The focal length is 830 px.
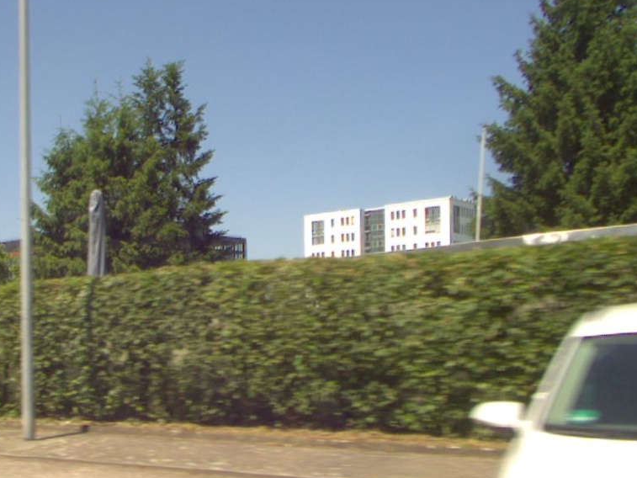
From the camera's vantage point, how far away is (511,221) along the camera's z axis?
28919mm

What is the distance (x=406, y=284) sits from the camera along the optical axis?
344 inches

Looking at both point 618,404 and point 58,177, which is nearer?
point 618,404

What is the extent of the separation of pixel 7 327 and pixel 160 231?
22.0 metres

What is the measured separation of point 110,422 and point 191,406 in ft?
3.69

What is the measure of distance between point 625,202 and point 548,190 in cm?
219

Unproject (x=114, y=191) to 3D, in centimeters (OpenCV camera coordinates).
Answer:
(-770, -183, 3108)

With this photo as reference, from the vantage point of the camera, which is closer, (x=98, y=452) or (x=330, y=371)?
(x=98, y=452)

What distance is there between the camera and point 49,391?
10.5m

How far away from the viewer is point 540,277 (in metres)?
8.28

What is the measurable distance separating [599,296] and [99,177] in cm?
2511

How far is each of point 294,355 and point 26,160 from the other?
3.78 m

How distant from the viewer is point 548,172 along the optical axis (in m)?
27.7

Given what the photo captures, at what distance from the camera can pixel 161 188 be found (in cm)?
3914

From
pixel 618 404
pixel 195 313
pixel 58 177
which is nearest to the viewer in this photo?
pixel 618 404

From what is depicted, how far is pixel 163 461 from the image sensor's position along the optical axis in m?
7.70

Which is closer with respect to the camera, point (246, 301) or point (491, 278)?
point (491, 278)

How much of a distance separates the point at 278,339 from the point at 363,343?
1.06m

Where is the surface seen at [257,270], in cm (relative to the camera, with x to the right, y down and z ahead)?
(-70, 34, 954)

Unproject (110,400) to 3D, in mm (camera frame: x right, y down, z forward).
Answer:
(-2601, 1945, 10072)

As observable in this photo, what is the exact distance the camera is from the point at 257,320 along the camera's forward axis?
919 cm

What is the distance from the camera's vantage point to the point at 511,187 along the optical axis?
96.0ft

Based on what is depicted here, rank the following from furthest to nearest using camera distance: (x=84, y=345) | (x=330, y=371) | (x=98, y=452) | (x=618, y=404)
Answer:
(x=84, y=345) → (x=330, y=371) → (x=98, y=452) → (x=618, y=404)
